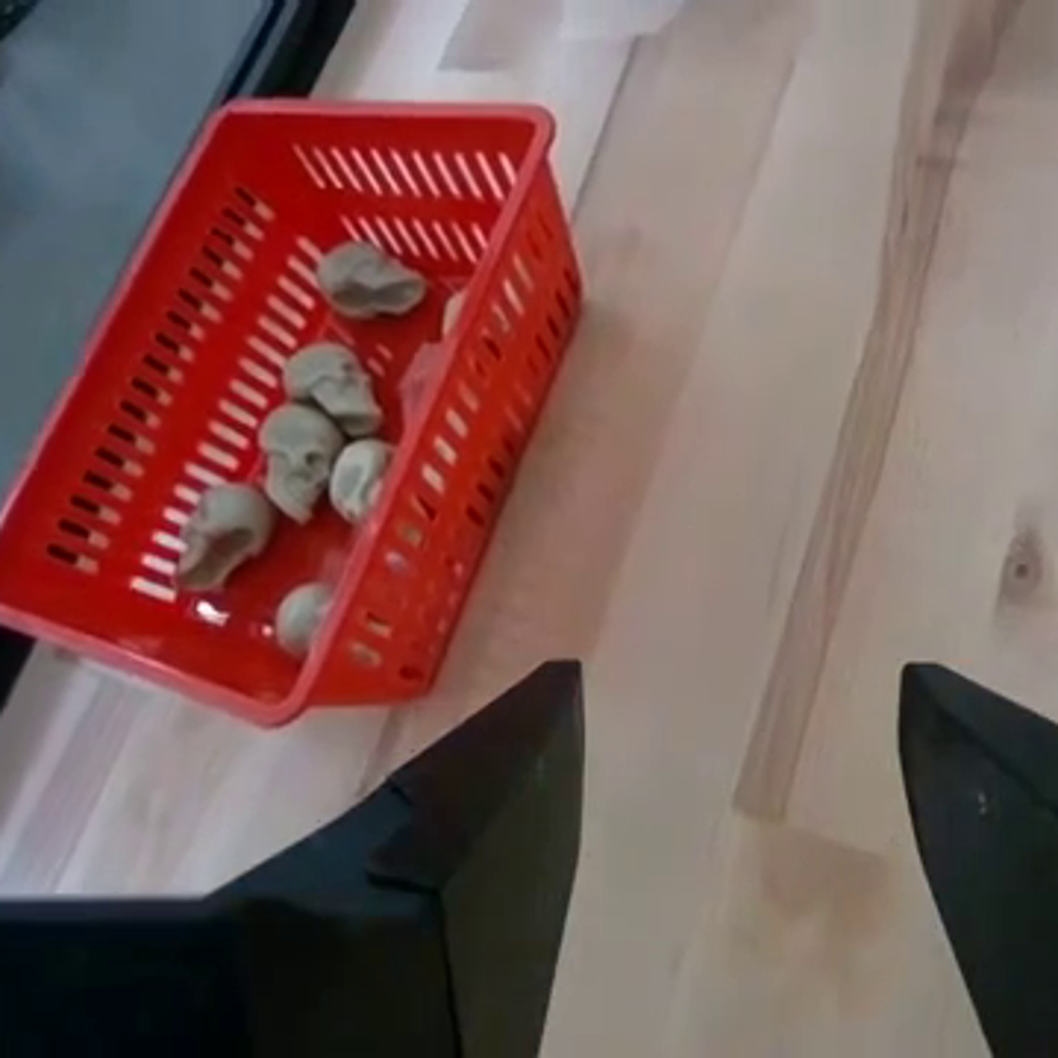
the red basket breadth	4.5 inches
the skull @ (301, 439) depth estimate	10.3 inches
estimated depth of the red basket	10.1 inches
